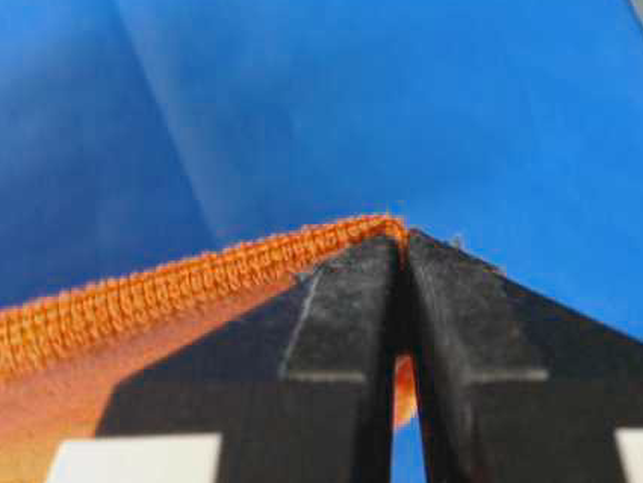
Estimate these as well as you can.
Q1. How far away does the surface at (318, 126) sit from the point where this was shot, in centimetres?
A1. 32.6

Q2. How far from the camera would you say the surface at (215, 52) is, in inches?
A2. 12.9

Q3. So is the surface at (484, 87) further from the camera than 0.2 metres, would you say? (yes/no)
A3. yes

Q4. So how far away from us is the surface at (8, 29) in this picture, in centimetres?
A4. 32.4

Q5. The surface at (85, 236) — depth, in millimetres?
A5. 313

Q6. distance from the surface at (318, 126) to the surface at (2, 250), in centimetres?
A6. 10.7

